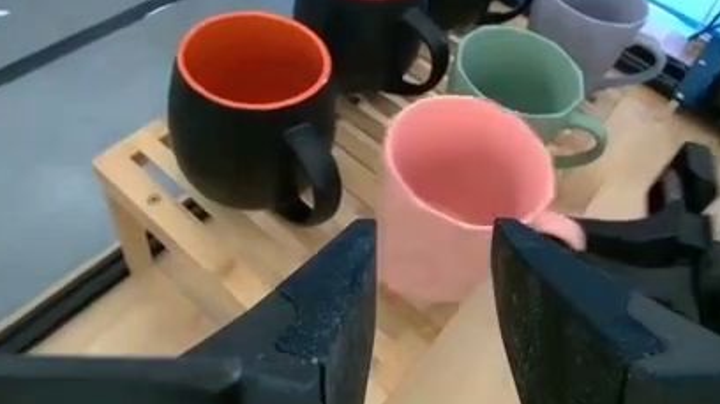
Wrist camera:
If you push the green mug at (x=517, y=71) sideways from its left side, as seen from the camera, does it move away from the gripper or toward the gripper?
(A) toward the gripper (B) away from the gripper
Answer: B
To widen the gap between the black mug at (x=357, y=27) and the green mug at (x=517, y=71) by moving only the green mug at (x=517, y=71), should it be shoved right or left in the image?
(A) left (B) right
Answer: B
